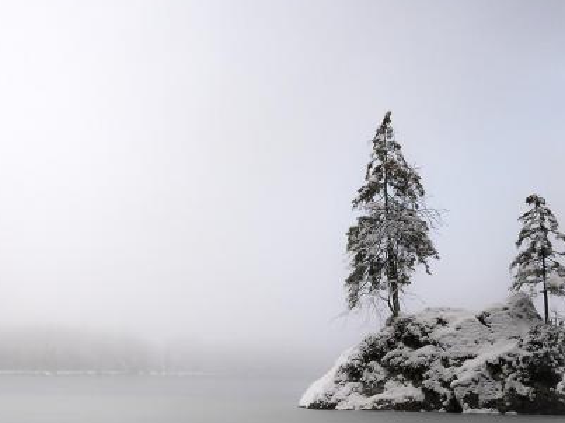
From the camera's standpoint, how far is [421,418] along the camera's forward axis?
33.7 meters

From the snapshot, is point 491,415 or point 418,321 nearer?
point 491,415

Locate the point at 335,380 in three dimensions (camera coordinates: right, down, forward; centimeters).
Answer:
(337, 1064, 4404)

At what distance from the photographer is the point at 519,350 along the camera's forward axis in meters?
38.6

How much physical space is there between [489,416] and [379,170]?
19125 millimetres

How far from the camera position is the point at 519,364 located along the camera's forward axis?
38.3 m

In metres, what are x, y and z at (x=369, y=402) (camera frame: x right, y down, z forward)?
(5.18, 11.38, 41.57)

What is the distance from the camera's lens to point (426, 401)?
40.3 metres

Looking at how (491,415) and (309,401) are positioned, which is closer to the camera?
(491,415)

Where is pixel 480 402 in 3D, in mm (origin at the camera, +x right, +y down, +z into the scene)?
(10885, 10530, 38309)

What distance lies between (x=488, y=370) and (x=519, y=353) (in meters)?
1.94

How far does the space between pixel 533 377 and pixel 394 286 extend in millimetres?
11495

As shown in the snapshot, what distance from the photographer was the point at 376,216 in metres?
48.0

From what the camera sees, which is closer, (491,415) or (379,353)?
(491,415)

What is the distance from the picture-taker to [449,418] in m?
33.6

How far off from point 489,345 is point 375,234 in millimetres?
10524

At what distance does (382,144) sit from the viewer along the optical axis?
160 ft

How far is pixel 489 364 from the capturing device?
39.2 meters

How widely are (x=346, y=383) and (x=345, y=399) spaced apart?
1.49 m

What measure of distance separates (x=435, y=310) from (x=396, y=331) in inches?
113

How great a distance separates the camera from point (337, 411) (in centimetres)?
4036
